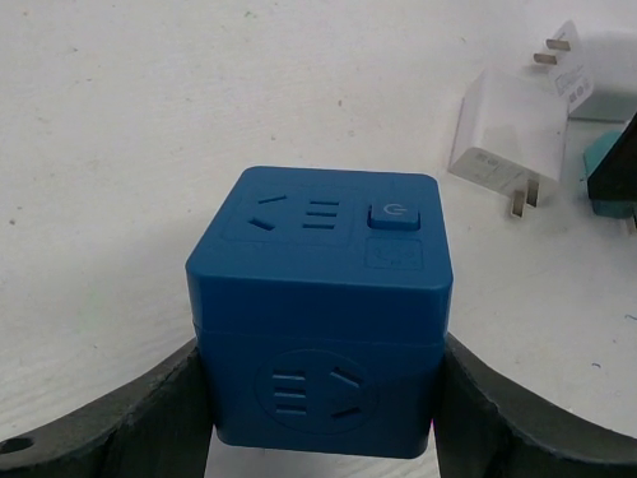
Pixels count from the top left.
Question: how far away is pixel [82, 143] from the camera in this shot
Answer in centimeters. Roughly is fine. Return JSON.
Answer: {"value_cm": 23}

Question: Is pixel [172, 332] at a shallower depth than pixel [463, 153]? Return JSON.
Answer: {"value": true}

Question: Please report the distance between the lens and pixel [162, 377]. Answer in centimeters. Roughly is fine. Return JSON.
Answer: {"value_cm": 11}

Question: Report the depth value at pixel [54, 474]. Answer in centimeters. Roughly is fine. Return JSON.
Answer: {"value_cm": 7}

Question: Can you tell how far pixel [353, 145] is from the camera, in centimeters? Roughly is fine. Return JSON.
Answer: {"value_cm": 26}

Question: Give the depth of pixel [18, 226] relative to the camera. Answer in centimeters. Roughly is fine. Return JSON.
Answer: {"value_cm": 21}

